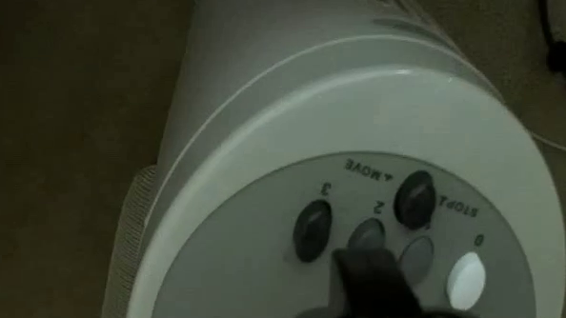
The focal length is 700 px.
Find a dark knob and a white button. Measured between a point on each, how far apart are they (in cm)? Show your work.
Dark knob: at (415, 193), depth ≈ 20.8 cm
White button: at (467, 279), depth ≈ 21.9 cm
Gap in the image plane ≈ 3.3 cm
Depth gap = 21.9 − 20.8 = 1.1 cm
Distance = √(gap in the image plane² + depth gap²) = √(3.3² + 1.1²) = 3.5 cm
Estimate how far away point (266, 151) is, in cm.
20.6
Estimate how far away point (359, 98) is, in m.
0.204
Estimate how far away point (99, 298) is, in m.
1.128
